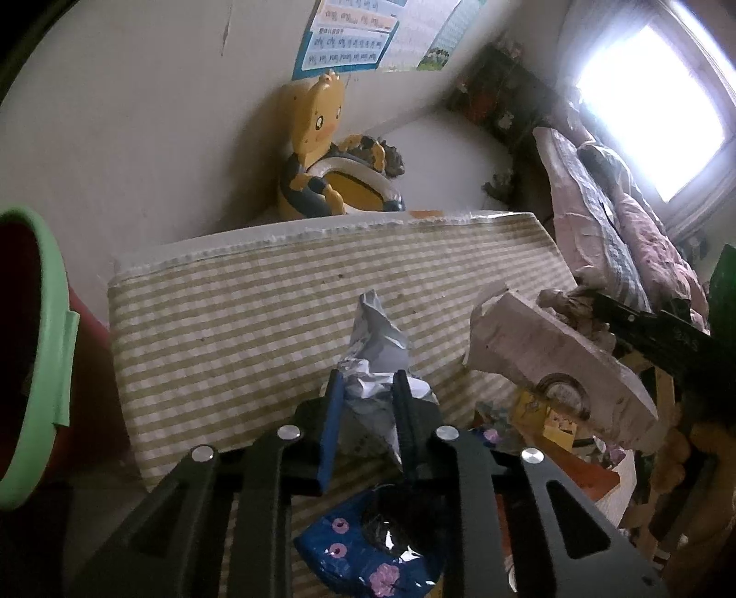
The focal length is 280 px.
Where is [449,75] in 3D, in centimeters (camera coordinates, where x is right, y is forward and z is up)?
(49.6, 123.0, 144.2)

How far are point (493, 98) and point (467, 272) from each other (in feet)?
7.785

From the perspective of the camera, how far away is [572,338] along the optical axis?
15.7cm

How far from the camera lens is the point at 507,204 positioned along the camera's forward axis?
51.34 inches

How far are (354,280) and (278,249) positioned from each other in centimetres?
6.0

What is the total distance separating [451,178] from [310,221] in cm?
122.0

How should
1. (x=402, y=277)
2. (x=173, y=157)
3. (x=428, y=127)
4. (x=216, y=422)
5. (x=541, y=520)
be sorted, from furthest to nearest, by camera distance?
(x=428, y=127), (x=173, y=157), (x=402, y=277), (x=216, y=422), (x=541, y=520)

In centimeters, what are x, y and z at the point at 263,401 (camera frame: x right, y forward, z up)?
(-6.0, 14.9, -5.2)

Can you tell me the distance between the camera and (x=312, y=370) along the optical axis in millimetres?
168

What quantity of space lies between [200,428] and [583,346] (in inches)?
9.60

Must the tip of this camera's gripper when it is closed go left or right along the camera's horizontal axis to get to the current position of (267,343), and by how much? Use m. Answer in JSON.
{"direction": "left", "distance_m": 0.061}

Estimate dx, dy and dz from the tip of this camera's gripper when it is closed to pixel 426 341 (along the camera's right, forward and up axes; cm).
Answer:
(4.3, 7.7, 1.2)

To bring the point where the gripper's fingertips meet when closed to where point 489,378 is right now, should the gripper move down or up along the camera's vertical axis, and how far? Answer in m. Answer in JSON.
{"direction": "down", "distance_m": 0.022}

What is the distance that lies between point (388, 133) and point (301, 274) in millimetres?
1314

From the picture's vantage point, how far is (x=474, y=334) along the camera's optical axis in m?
0.196

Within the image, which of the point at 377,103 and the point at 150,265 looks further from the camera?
the point at 377,103

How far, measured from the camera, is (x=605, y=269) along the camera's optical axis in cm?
42.0

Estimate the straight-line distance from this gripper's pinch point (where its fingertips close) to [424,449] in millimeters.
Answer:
59

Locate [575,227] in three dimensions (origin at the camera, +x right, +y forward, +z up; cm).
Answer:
(51.9, 54.8, 20.9)

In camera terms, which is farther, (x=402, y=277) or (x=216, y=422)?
(x=402, y=277)

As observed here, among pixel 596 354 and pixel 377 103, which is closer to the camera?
pixel 596 354

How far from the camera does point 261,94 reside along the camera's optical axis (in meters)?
0.406

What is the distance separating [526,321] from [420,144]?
4.576 ft

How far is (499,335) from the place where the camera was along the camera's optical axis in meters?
0.185

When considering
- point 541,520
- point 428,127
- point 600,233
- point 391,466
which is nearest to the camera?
point 541,520

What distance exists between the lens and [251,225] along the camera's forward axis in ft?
2.409

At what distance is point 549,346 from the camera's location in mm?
164
